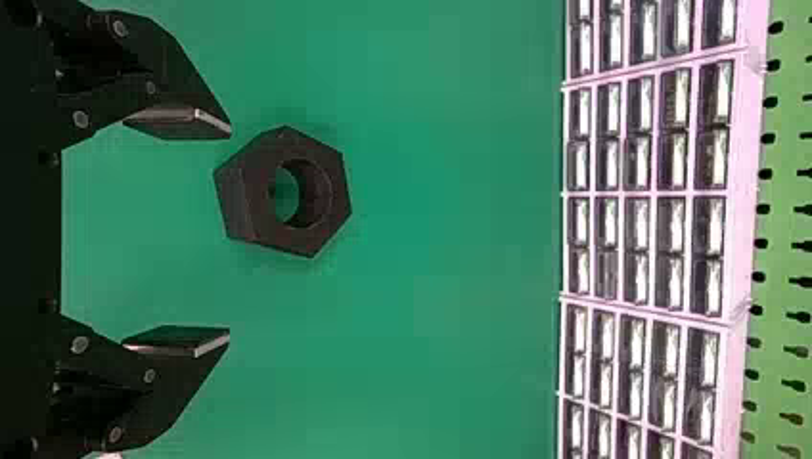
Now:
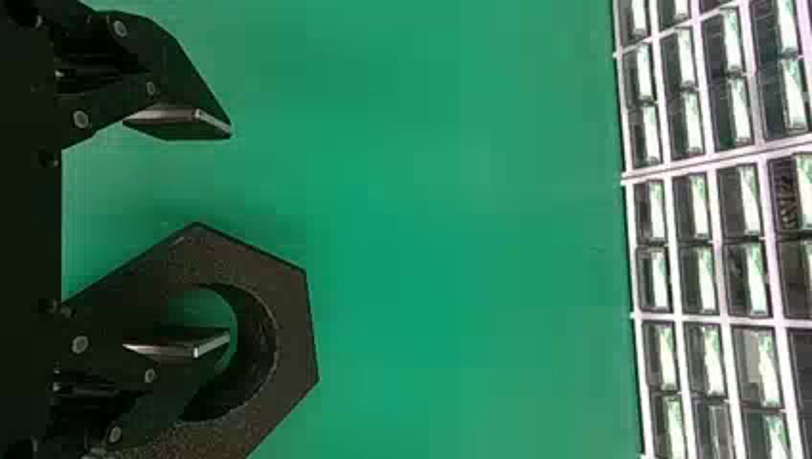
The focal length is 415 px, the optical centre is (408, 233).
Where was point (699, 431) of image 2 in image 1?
[598, 270]
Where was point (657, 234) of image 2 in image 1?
[583, 131]
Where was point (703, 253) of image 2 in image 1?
[612, 145]
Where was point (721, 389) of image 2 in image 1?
[613, 241]
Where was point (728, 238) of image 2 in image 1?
[630, 133]
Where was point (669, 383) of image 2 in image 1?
[582, 240]
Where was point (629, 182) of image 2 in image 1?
[566, 89]
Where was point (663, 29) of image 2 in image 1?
out of view
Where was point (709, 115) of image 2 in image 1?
[628, 35]
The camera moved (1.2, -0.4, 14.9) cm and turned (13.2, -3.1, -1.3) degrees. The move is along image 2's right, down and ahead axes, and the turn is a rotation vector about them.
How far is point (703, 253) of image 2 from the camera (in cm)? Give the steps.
In image 1: (612, 145)
Lens distortion: small
Without the rotation = (612, 145) rotated by (-13.2, 3.1, 1.3) degrees = (637, 246)
Disparity in x = 637 - 703 = -66 px
Pixels from centre = 637 - 408 = 229 px
Depth = (focal length · move right - pixels from centre · move ahead) / disparity = (415 · 1.2 - 229 · 14.9) / (-66) = (498 - 3412.1) / (-66) = -2914.1 / (-66) = 44.2 cm
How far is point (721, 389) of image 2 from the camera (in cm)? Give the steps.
In image 1: (613, 241)
Lens distortion: small
Without the rotation = (613, 241) rotated by (-13.2, 3.1, 1.3) degrees = (648, 346)
Disparity in x = 648 - 721 = -73 px
Pixels from centre = 648 - 408 = 240 px
Depth = (focal length · move right - pixels from centre · move ahead) / disparity = (415 · 1.2 - 240 · 14.9) / (-73) = (498 - 3576) / (-73) = -3078 / (-73) = 42.2 cm
